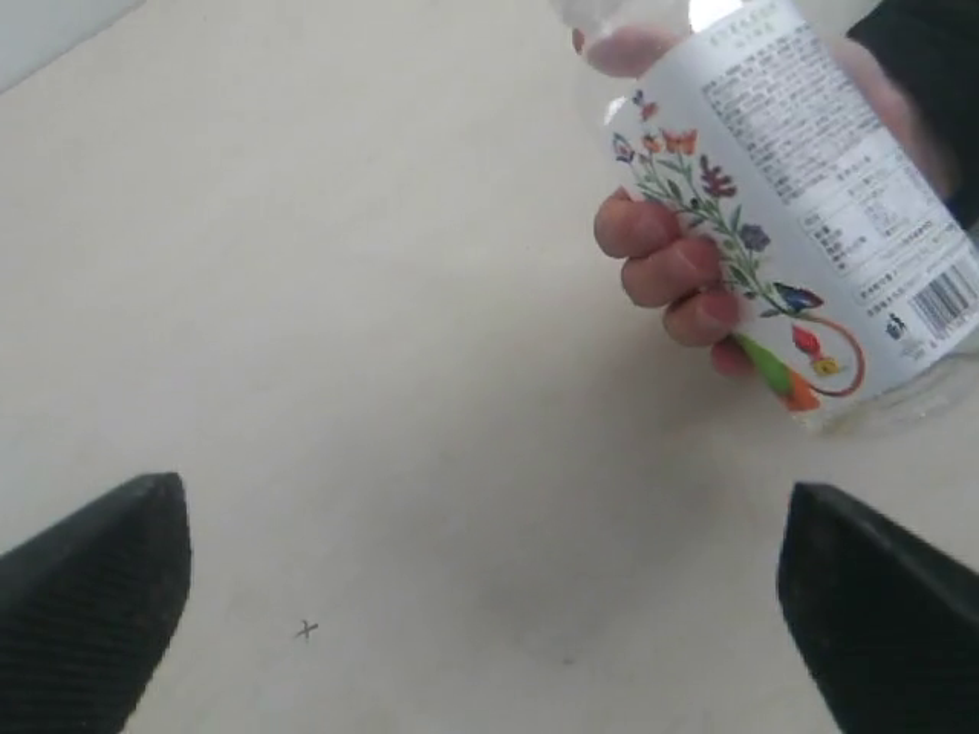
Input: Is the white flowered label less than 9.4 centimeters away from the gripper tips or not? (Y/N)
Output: N
